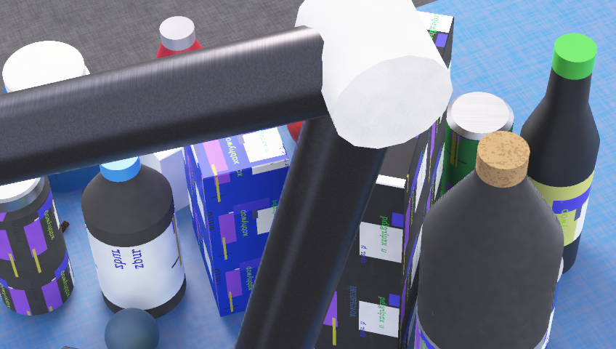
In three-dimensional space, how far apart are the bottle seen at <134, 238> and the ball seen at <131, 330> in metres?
0.076 meters
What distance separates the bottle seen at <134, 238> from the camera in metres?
0.983 meters
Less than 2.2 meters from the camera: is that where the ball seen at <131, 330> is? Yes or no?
yes
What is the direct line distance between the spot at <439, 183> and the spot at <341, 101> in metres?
0.464 meters
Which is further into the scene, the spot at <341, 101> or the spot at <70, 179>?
the spot at <70, 179>
